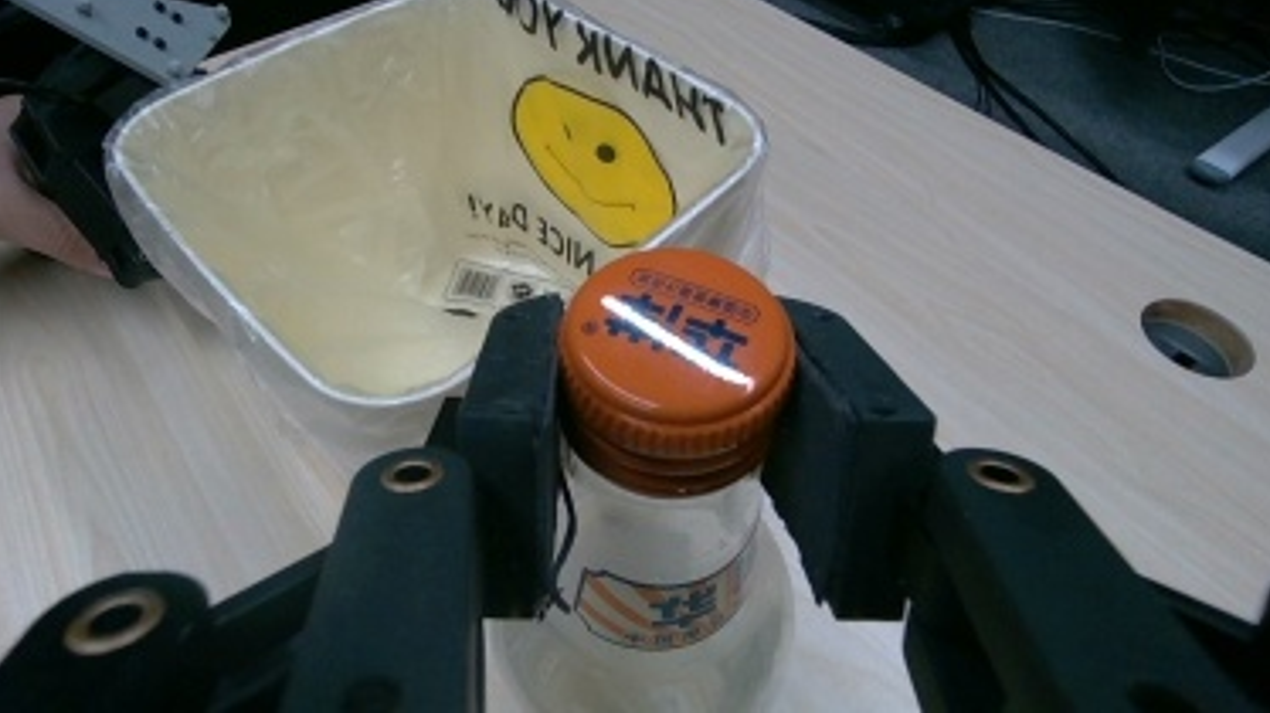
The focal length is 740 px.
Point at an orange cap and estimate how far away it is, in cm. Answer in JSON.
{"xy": [674, 337], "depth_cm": 8.7}
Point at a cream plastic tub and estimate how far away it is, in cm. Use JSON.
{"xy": [405, 171], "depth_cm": 32.0}
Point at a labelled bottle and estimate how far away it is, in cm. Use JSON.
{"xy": [670, 636], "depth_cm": 10.6}
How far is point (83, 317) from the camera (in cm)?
36.1
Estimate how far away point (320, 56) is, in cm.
26.7
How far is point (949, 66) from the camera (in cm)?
163.3
